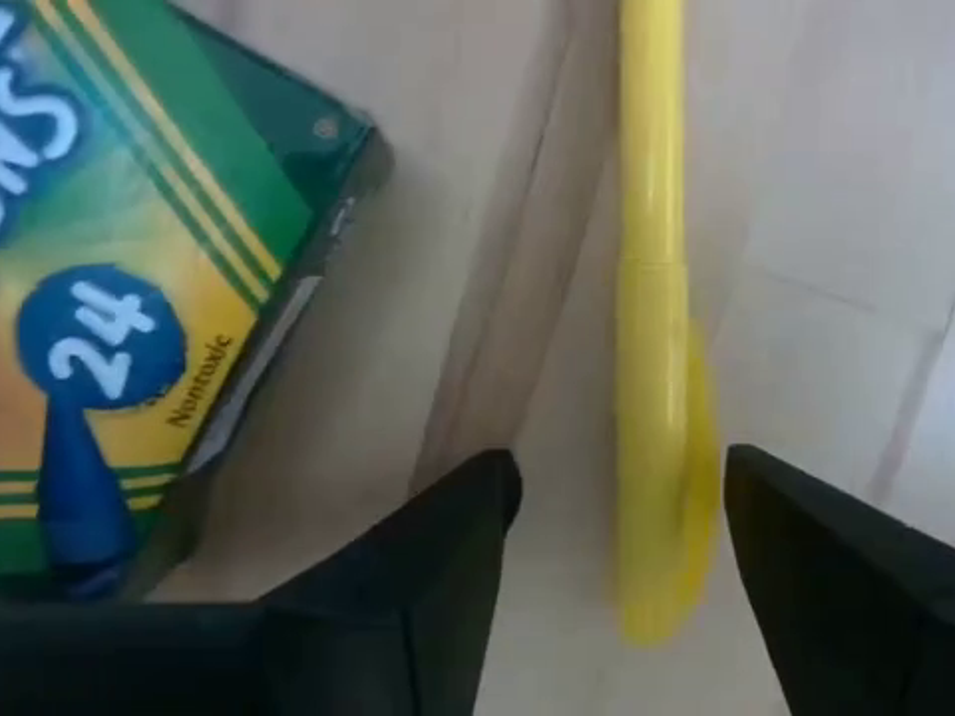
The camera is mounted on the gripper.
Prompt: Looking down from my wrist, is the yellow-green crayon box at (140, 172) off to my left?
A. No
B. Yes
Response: B. Yes

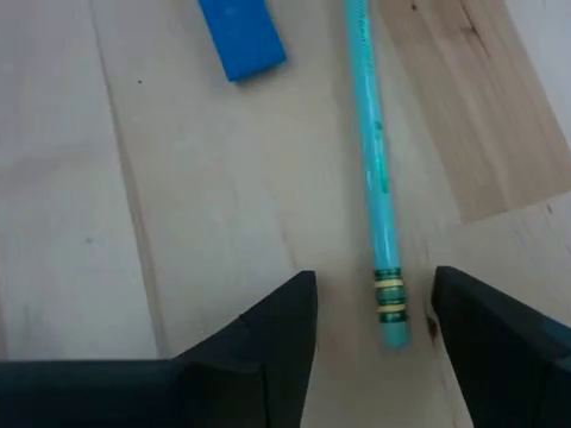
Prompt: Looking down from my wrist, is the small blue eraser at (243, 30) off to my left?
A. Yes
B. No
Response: A. Yes

